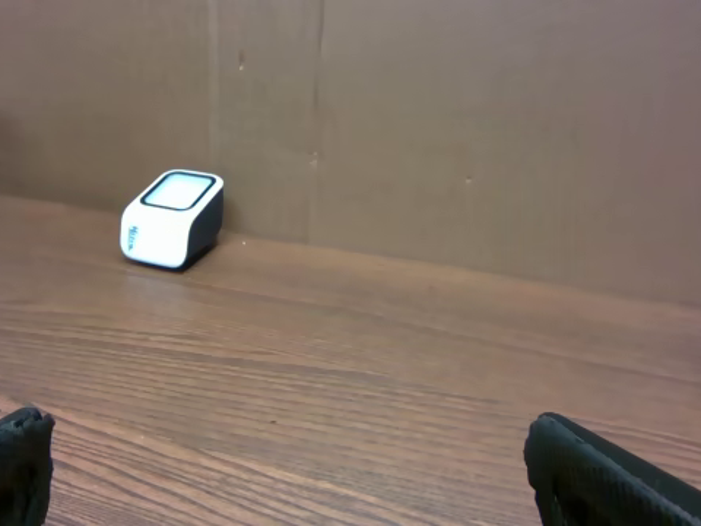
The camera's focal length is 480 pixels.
[request] Length of the straight line joining the cardboard wall @ (x=497, y=132) and the spot at (x=644, y=124)? Measure in centimetres.
[reply] About 14.7cm.
[request] Tell me which of the cardboard wall @ (x=497, y=132) and the spot at (x=294, y=393) sits nearer to the lens.
[reply] The spot at (x=294, y=393).
[request] The spot at (x=313, y=133) or the spot at (x=598, y=403), which one's closer?
[reply] The spot at (x=598, y=403).
[request] Please give distance of the spot at (x=598, y=403) from the spot at (x=101, y=268). Measure in centimetres.
[reply] About 52.0cm.
